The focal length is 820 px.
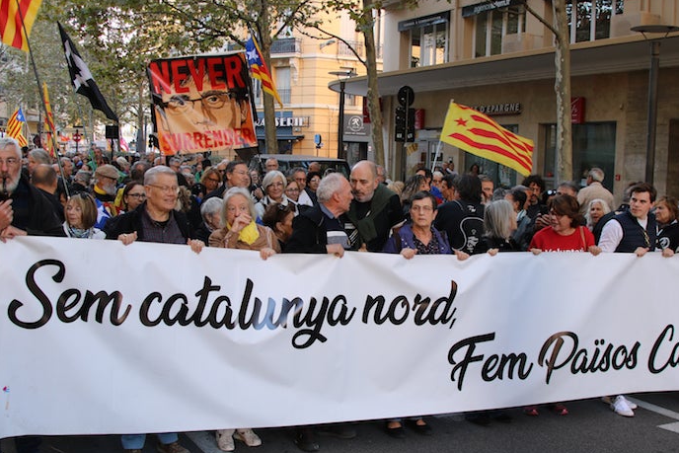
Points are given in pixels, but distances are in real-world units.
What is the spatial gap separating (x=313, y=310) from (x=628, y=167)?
1669 centimetres

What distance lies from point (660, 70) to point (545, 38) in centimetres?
431

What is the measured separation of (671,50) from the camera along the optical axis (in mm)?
17703

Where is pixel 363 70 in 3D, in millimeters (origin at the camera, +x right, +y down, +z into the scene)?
(1558, -9896, 52122)

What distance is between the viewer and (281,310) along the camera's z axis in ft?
16.9

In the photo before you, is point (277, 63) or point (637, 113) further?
point (277, 63)

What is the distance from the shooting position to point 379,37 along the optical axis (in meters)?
38.2

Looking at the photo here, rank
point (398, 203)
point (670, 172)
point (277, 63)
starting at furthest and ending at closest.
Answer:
point (277, 63) → point (670, 172) → point (398, 203)

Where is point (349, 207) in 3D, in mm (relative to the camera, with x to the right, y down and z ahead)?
(81, -142, 6228)

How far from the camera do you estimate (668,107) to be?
1895cm

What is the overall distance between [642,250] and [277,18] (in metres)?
21.5

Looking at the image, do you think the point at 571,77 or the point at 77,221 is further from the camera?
the point at 571,77

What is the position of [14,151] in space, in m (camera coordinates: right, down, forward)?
(-1.87, -0.43, 4.80)

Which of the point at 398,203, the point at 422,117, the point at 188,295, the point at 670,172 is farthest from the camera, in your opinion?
the point at 422,117

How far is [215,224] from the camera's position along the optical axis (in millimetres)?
6139

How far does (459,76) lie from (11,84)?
40.2 m

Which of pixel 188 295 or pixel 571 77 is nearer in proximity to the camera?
pixel 188 295

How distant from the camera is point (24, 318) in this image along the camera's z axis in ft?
15.1

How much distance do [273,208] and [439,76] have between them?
1944 cm

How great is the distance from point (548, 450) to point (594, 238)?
7.91 feet

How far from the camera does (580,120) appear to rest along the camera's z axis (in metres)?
21.5

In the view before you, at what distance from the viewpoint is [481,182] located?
27.9 ft

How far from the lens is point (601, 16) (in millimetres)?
20899
